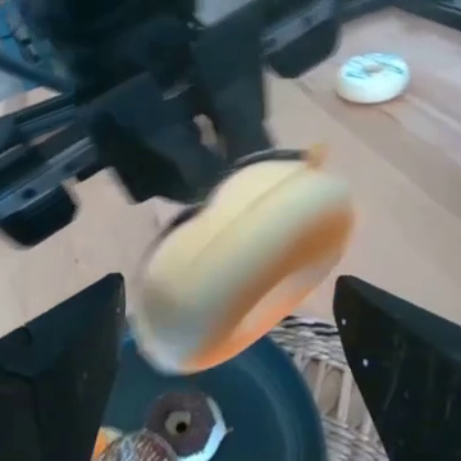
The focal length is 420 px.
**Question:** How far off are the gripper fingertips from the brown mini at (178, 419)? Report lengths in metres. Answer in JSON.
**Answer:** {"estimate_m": 0.177}

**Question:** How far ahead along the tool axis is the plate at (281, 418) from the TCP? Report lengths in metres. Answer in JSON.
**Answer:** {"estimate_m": 0.100}

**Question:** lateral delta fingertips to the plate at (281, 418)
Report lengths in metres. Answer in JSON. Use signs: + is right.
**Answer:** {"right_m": 0.041}

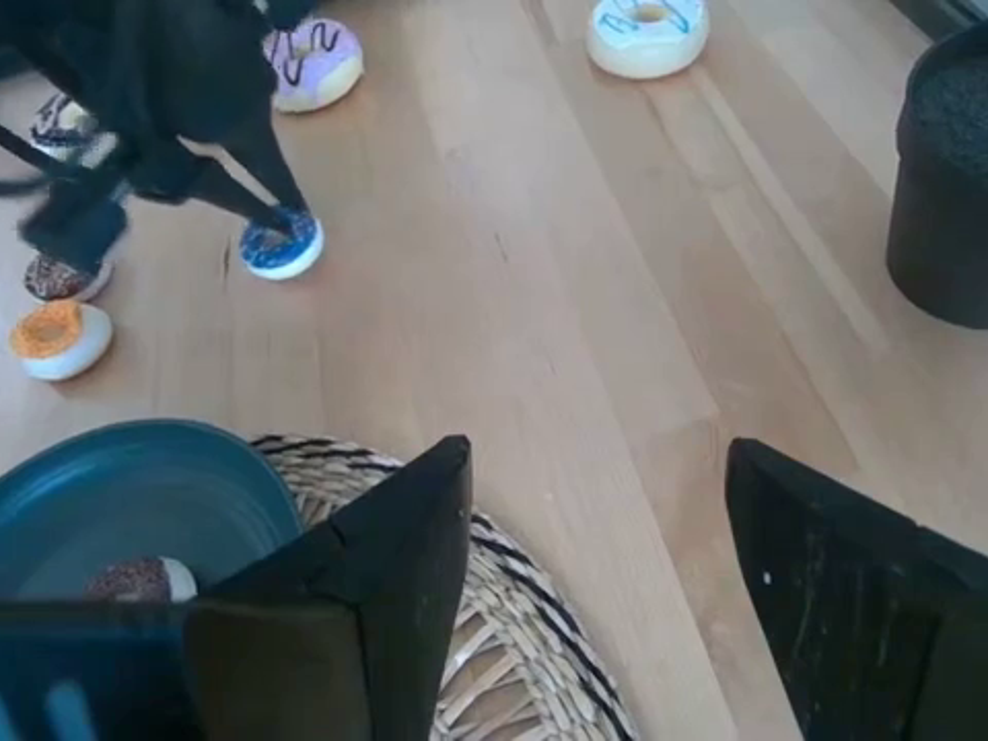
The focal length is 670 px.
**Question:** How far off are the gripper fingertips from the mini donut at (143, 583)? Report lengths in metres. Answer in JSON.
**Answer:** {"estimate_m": 0.251}

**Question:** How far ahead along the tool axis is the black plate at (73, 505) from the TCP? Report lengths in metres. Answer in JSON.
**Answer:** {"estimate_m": 0.173}

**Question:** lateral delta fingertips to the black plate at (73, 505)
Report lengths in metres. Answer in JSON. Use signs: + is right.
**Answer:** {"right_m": -0.232}

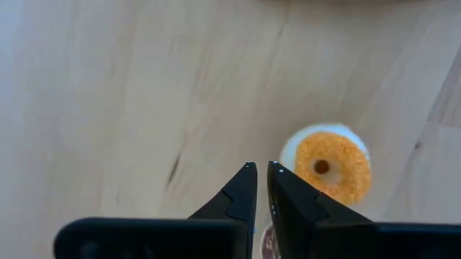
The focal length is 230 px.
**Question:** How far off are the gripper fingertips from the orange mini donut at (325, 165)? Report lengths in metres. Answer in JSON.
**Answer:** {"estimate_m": 0.044}

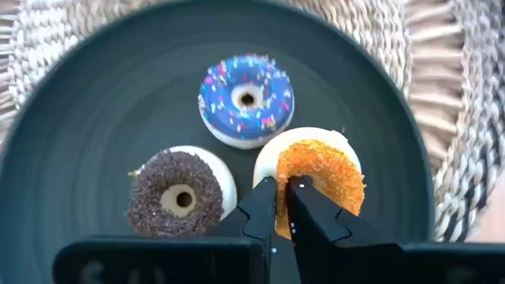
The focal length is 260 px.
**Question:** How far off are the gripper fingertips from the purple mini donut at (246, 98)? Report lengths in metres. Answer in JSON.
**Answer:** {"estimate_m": 0.051}

